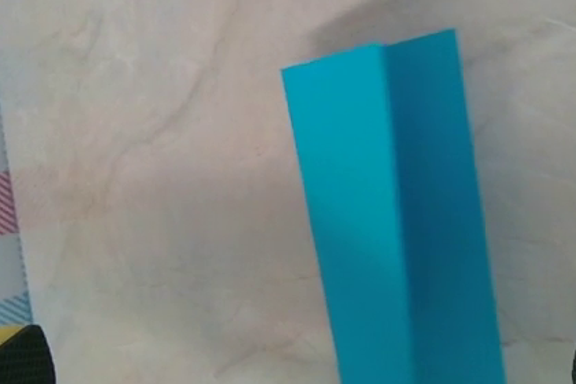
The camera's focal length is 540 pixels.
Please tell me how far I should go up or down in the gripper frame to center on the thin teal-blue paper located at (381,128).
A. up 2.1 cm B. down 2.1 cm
B
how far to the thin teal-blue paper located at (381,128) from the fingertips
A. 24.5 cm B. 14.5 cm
B
